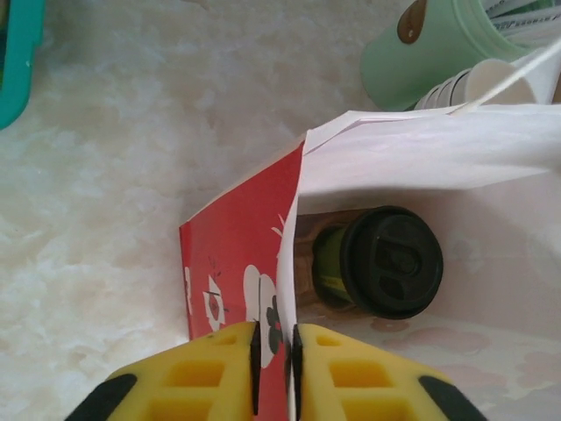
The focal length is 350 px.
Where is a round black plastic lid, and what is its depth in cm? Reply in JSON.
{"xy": [392, 263], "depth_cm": 26.0}
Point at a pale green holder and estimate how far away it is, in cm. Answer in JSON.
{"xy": [458, 37], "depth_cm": 30.5}
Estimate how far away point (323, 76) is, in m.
0.402
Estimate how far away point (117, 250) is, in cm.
30.4
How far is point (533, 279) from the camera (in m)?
0.227
